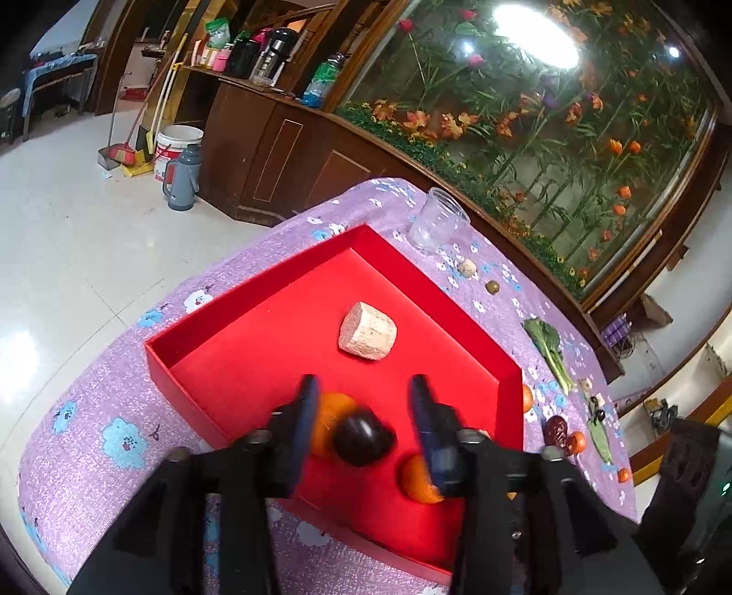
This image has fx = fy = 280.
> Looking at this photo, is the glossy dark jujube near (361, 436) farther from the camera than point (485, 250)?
no
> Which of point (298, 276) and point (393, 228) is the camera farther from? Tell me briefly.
Probably point (393, 228).
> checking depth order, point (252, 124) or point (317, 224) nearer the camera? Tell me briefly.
Point (317, 224), I think.
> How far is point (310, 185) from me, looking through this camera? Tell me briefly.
Estimated at 1.366 m.
